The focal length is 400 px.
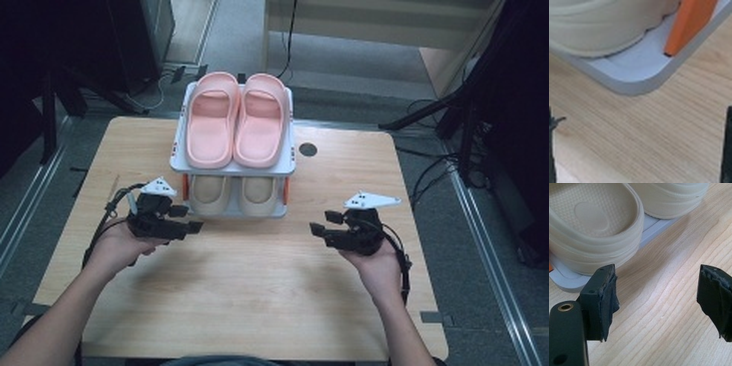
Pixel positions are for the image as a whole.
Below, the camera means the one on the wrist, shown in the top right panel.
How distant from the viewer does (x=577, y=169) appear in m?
0.21

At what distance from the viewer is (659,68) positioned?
8.93 inches

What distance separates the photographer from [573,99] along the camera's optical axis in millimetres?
235

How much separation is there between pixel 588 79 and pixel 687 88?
60 millimetres

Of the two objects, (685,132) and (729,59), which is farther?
(729,59)

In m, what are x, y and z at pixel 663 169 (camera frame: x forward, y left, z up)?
(0.202, -0.011, -0.040)

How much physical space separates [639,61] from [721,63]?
5.0cm

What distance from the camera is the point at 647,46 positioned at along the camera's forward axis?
0.785ft

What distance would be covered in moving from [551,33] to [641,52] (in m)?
0.05

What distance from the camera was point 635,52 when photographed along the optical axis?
237 millimetres

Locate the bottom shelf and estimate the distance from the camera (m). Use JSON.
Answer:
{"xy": [635, 66], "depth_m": 0.229}

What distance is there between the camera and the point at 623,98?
0.761 feet

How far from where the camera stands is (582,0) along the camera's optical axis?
20.4cm

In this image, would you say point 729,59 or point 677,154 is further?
point 729,59

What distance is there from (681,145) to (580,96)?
0.07 meters

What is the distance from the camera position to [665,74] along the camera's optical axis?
231 millimetres

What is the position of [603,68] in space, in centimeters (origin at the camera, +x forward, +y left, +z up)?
(23.1, 2.2, 1.3)
